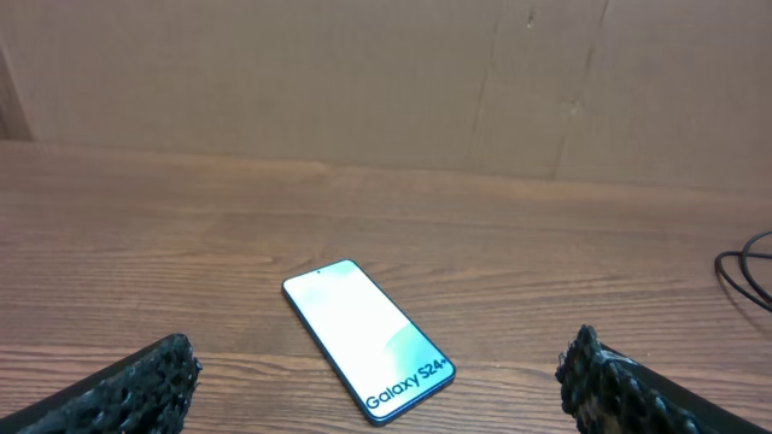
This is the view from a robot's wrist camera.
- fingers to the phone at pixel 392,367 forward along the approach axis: 0.136 meters.
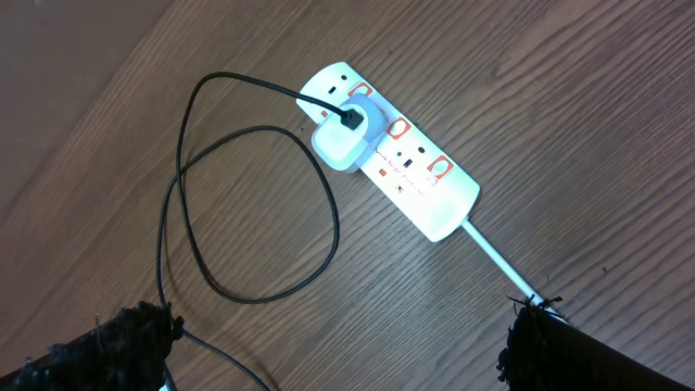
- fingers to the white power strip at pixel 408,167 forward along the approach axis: 0.231 meters.
